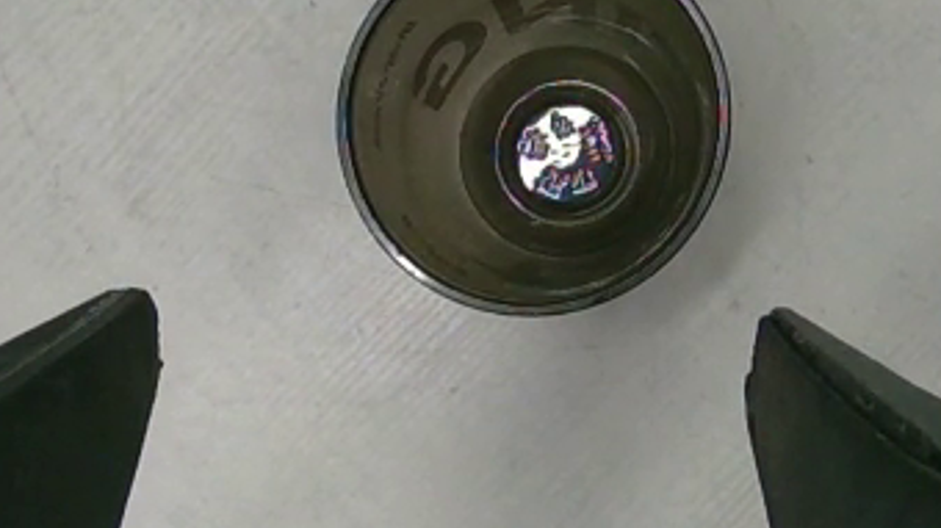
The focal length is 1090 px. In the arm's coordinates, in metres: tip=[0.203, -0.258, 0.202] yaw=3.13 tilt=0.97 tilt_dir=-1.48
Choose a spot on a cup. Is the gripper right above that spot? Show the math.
Cup: pixel (535, 84)
Spot straight below the gripper: (530, 312)
Error right in the image ≈ -0.010 m
Error up in the image ≈ 0.067 m
Image right, in the arm's axes = (cos(yaw), sin(yaw)) = (cos(3.13), sin(3.13)) = (-1.000, 0.012)
Image up, in the arm's axes = (-sin(yaw), cos(yaw)) = (-0.012, -1.000)
Move = error right * image right + error up * image up = -0.010 * (-1.000, 0.012) + 0.067 * (-0.012, -1.000) = (0.009, -0.067) m
Target = tip + move = (0.203, -0.258) + (0.009, -0.067) = (0.212, -0.325) m
Length of the move = sqrt(0.009^2 + (-0.067)^2) = 0.068 m
Lined up (within 0.02 m)? 0.068 >= 0.02, so no
